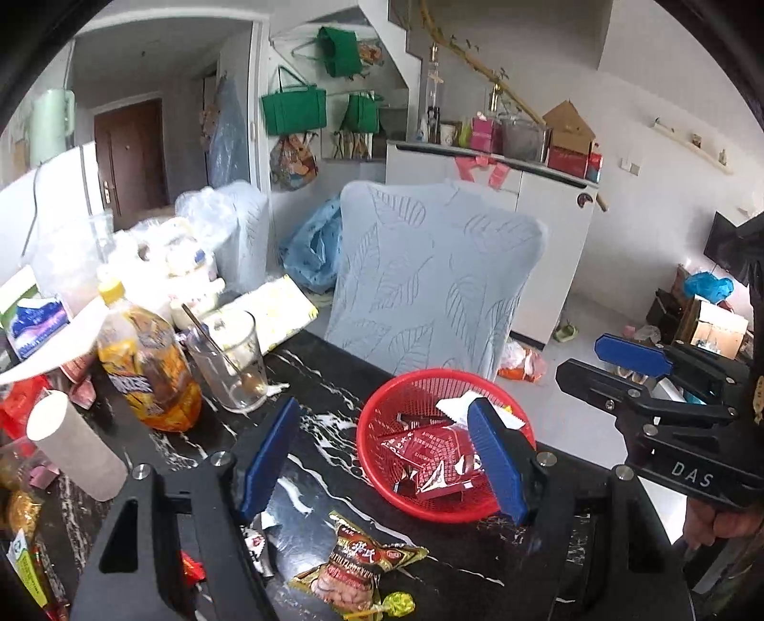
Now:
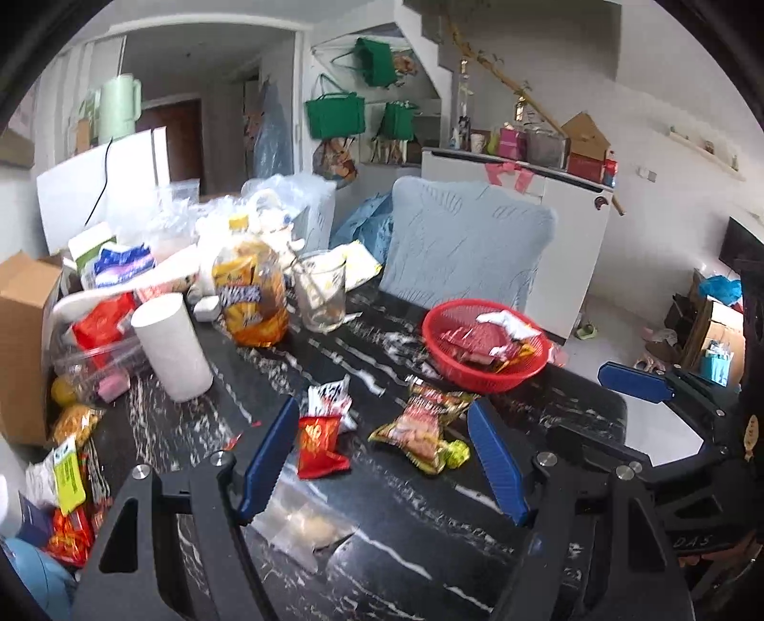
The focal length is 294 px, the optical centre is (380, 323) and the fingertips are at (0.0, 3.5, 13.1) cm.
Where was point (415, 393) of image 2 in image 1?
[340, 546]
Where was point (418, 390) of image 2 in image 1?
[343, 542]
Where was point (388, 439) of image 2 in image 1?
[311, 592]
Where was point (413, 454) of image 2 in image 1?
[342, 611]
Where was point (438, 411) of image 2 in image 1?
[369, 573]
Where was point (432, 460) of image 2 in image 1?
[366, 616]
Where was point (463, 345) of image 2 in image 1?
[412, 461]
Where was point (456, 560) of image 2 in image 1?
out of view
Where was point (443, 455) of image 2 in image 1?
[380, 612]
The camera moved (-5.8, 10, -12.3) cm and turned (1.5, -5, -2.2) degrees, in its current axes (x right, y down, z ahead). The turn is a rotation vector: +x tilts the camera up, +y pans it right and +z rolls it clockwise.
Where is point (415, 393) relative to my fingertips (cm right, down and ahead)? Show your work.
In image 1: (340, 546)
Lens distortion: too large to triangulate
Estimated depth ≈ 29.2 cm
Right of the camera = (x - centre x) · depth / focal length = (415 - 380) · 29.2 / 294 = 3.5 cm
Down from the camera = (y - centre y) · depth / focal length = (393 - 323) · 29.2 / 294 = 7.0 cm
Offset = (right, down, depth) - fingertips = (3.5, 7.0, 29.2) - (0.0, 3.5, 13.1) = (3.5, 3.5, 16.1) cm
Is that point where the fingertips would close? no
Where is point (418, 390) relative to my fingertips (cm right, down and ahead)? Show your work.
In image 1: (343, 542)
Lens distortion: too large to triangulate
Estimated depth ≈ 29.6 cm
Right of the camera ≈ 3.8 cm
Down from the camera ≈ 6.9 cm
Offset = (right, down, depth) - fingertips = (3.8, 6.9, 29.6) - (0.0, 3.5, 13.1) = (3.8, 3.4, 16.5) cm
Is that point where the fingertips would close? no
